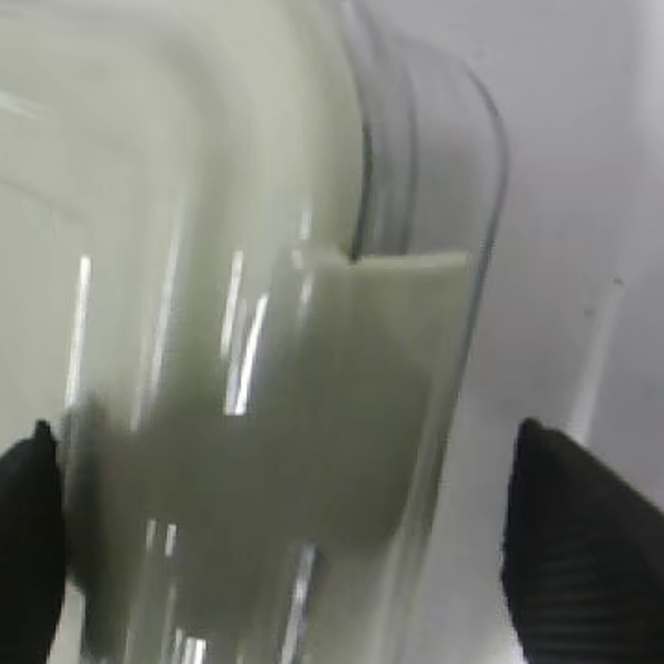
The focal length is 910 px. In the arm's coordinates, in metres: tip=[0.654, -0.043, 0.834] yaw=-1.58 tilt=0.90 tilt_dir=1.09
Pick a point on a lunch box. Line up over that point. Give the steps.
Lunch box: pixel (197, 345)
Where the gripper would land: (282, 485)
Error right in the image ≈ 0.009 m (measured parallel to the ground, though from here the point appears left of the landing spot)
Error up in the image ≈ 0.021 m
Image right, in the arm's axes = (cos(yaw), sin(yaw)) = (cos(-1.58), sin(-1.58)) = (-0.009, -1.000)
Image up, in the arm's axes = (-sin(yaw), cos(yaw)) = (1.000, -0.009)
Move = error right × image right + error up × image up = 0.009 × (-0.009, -1.000) + 0.021 × (1.000, -0.009) = (0.021, -0.009) m
Target = tip + move = (0.654, -0.043) + (0.021, -0.009) = (0.675, -0.052) m
Length of the move = √(0.021² + (-0.009)²) = 0.023 m
Lined up to begin with (within 0.02 m)? 0.023 ≥ 0.02, so no
